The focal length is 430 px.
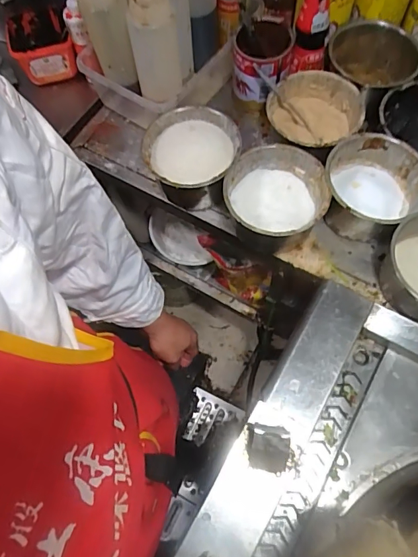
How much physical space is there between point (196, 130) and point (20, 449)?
0.569 meters

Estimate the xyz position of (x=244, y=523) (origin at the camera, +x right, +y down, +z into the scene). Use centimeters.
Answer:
(4.5, 30.9, 55.3)

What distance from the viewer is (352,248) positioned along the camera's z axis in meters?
0.693

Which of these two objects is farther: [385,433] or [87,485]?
[385,433]

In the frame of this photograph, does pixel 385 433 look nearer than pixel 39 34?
Yes

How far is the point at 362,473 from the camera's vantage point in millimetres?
600

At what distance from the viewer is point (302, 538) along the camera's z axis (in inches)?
22.88

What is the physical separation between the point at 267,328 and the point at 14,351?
838 mm

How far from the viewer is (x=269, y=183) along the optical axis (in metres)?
0.714

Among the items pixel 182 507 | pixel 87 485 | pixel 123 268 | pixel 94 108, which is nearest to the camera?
pixel 87 485

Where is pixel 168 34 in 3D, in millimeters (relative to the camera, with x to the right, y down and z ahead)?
(-58, -356, 621)

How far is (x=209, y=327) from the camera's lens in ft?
4.790

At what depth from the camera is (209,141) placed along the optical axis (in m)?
0.698

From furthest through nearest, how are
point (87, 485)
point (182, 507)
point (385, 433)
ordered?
point (182, 507)
point (385, 433)
point (87, 485)

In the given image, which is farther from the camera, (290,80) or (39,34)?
(39,34)

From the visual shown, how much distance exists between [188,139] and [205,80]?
0.175 meters

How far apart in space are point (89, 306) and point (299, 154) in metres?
0.388

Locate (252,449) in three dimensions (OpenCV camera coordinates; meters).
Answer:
(0.055, 0.218, 0.556)

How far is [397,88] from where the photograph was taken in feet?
2.277

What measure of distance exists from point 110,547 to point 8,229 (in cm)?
25.8

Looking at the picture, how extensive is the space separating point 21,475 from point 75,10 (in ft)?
2.361

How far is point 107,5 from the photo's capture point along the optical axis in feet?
2.015

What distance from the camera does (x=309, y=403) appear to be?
59.1cm
